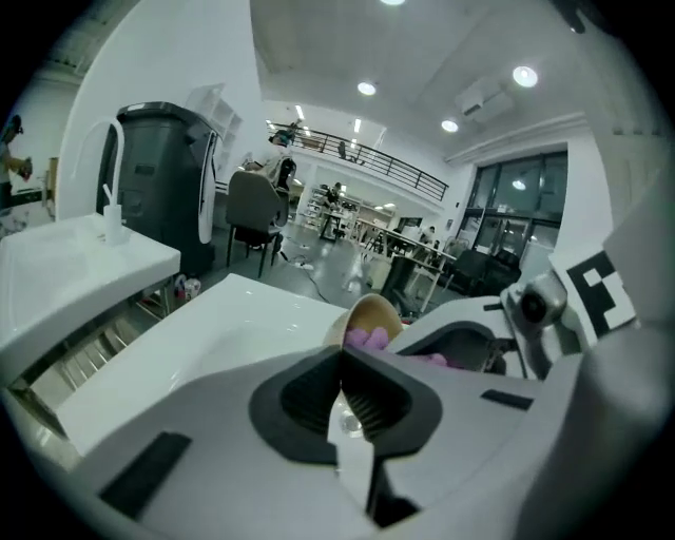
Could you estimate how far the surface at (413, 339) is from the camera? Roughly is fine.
Looks like 0.10 metres.
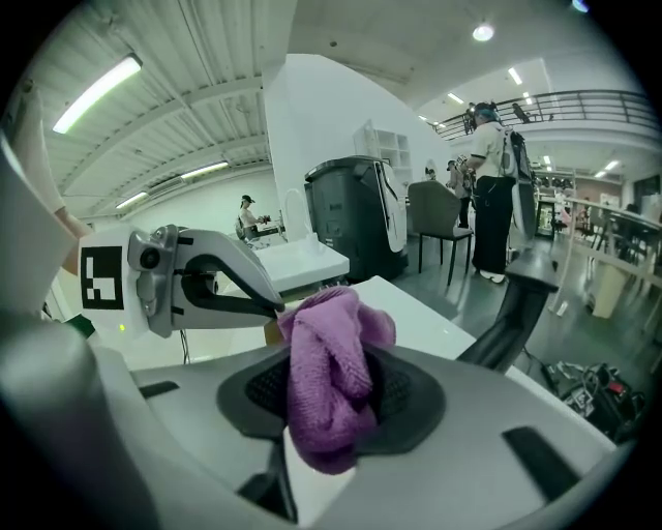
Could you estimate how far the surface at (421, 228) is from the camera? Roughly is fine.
Looks like 1.10 metres.
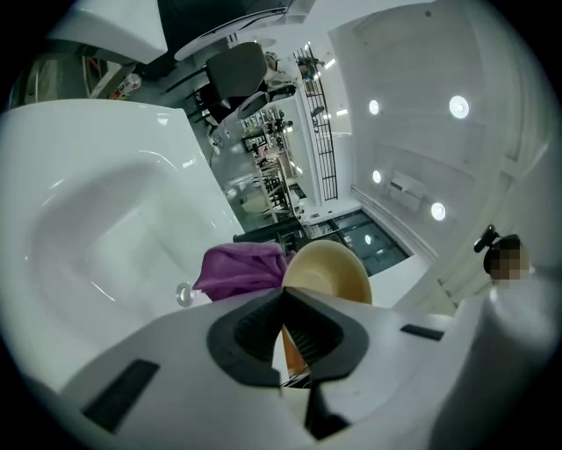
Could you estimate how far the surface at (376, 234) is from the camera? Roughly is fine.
Looks like 4.57 metres.
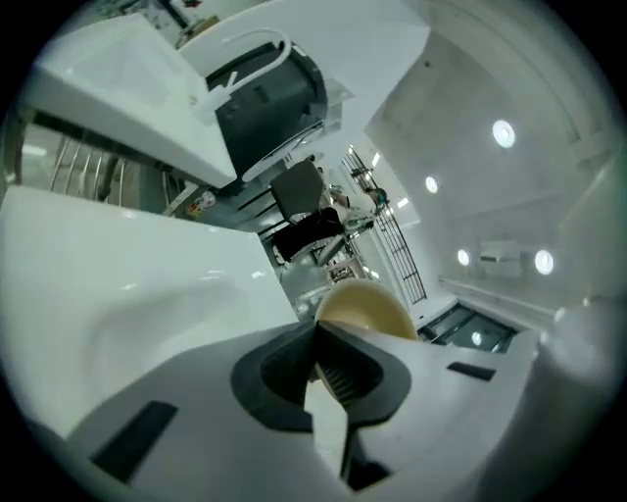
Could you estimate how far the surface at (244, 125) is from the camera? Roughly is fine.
Looks like 0.57 metres.
